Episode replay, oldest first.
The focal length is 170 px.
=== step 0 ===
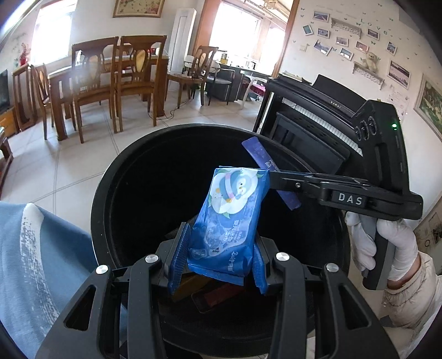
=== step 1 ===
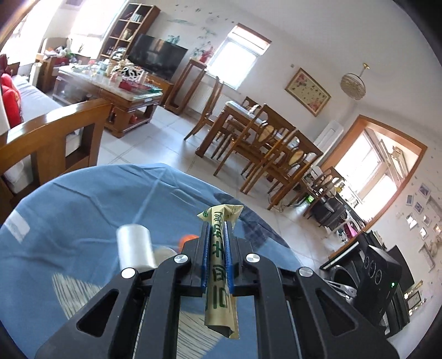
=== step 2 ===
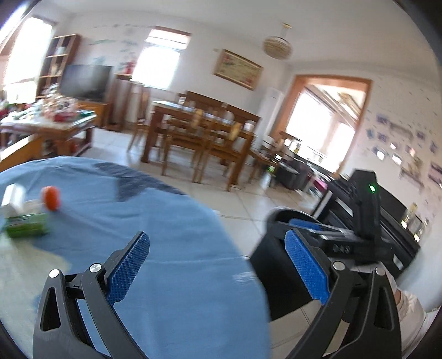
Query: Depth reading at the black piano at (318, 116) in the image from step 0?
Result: 118 centimetres
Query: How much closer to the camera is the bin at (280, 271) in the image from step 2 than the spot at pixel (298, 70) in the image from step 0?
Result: 125 centimetres
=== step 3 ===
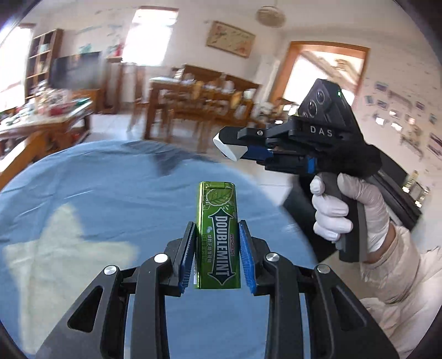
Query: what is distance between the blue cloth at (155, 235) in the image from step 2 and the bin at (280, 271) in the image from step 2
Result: 22 centimetres
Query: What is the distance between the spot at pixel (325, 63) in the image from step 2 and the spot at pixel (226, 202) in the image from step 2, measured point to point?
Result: 328 centimetres
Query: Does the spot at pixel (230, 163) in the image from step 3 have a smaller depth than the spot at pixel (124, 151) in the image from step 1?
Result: no
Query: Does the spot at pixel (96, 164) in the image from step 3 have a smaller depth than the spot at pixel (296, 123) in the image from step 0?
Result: yes
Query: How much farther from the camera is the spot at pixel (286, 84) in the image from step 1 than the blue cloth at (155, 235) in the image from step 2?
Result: 269 centimetres
